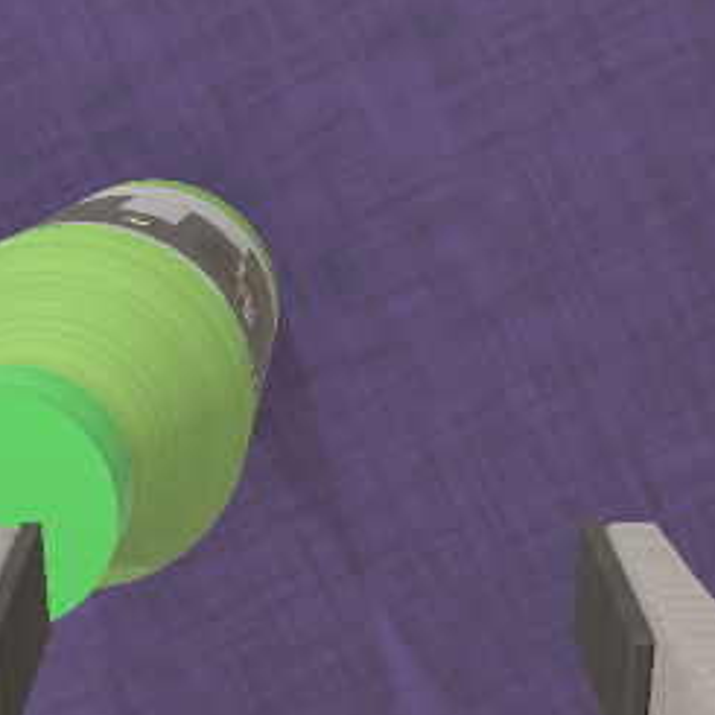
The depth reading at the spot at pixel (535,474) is 310 millimetres.
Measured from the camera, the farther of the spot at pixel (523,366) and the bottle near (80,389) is the spot at pixel (523,366).
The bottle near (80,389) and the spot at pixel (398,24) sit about 150 millimetres from each other.
